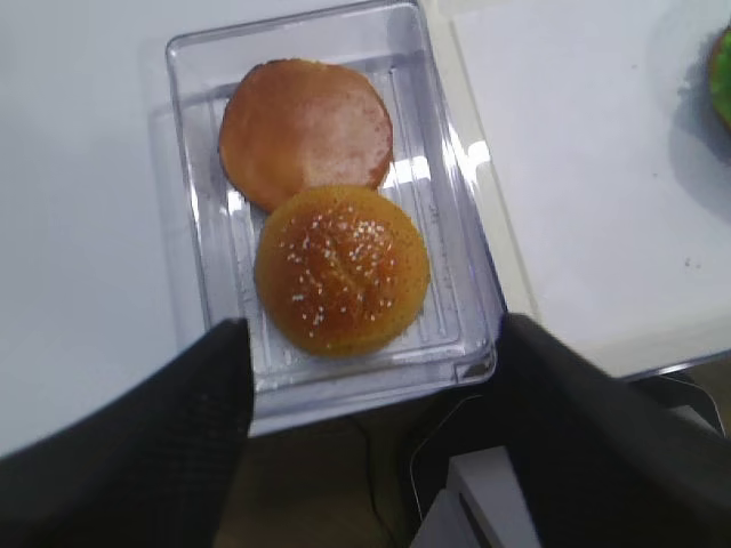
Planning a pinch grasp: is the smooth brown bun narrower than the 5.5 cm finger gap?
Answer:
no
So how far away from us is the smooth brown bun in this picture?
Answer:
30.5 cm
